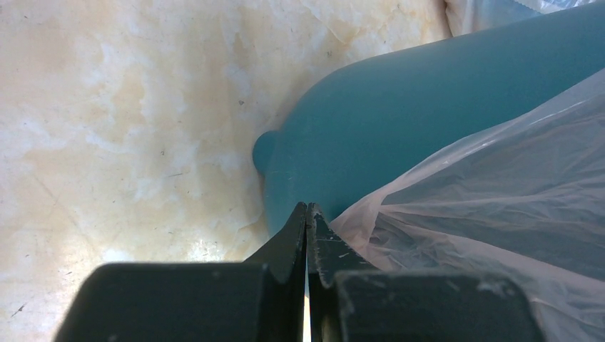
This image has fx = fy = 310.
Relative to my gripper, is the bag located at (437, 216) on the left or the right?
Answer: Right.
